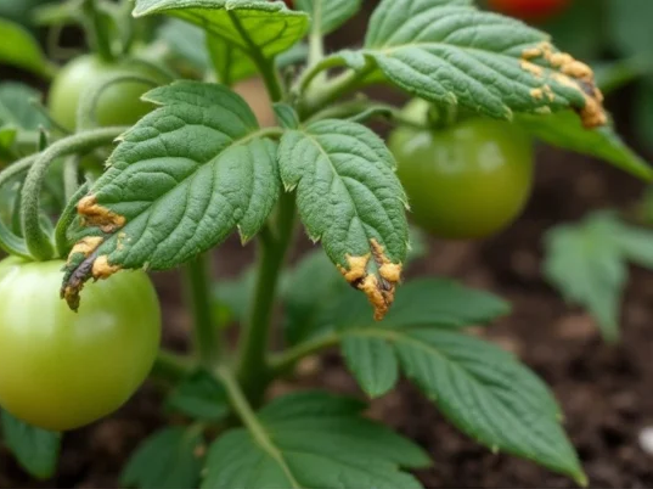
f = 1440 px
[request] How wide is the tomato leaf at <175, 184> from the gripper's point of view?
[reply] ~4.0 cm
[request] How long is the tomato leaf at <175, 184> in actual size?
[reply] ~7.2 cm
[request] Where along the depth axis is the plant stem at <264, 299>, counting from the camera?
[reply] ~51.0 cm
